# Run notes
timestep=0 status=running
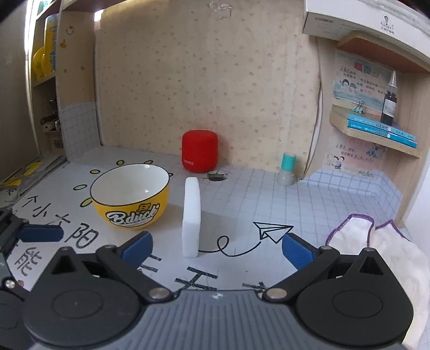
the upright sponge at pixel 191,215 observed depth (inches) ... 8.6
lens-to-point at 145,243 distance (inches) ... 4.6
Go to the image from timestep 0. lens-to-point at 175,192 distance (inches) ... 14.3
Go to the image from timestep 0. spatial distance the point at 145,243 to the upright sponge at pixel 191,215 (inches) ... 4.1
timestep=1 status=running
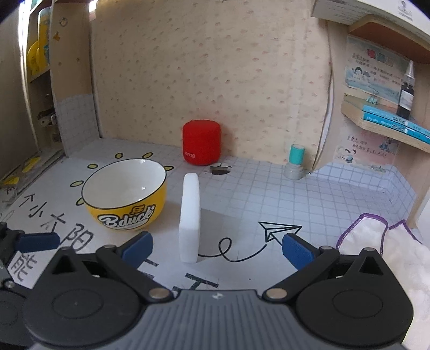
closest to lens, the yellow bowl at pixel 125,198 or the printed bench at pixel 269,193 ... yellow bowl
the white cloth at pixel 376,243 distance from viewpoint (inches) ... 8.3
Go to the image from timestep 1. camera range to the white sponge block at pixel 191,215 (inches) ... 7.8
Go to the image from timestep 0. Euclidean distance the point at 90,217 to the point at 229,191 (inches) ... 10.1
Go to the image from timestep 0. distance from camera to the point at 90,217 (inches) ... 11.1
